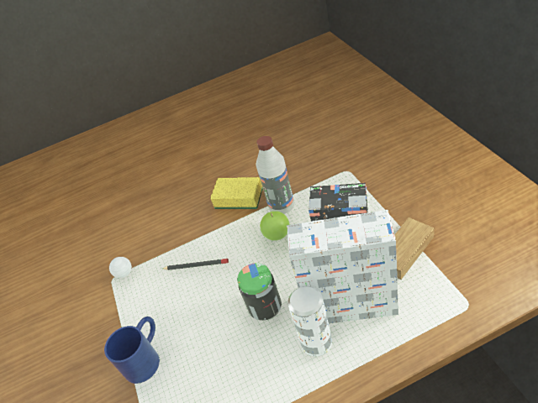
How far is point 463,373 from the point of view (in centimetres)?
149.3

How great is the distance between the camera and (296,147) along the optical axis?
1215 millimetres

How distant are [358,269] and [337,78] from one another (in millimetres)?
779

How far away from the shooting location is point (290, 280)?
942mm

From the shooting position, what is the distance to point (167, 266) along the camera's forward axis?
1.015 metres

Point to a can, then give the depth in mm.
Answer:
(310, 320), 740 mm

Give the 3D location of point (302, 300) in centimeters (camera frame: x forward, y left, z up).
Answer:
(74.7, -5.0, -14.8)

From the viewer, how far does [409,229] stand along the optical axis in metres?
0.933

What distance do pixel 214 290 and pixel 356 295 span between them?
293 mm

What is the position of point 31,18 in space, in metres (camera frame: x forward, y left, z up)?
(1.230, 0.587, 0.452)

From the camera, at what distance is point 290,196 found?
1.049m

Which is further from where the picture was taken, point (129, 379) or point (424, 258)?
point (424, 258)

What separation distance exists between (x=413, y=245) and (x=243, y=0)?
2.929ft

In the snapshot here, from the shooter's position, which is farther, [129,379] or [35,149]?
[35,149]

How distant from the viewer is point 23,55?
1274 millimetres

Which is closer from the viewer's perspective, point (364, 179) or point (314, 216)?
point (314, 216)

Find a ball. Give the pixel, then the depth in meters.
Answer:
(120,267), 1.003 meters

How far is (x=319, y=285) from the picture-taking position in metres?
0.779

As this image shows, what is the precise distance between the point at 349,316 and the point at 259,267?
0.175 meters
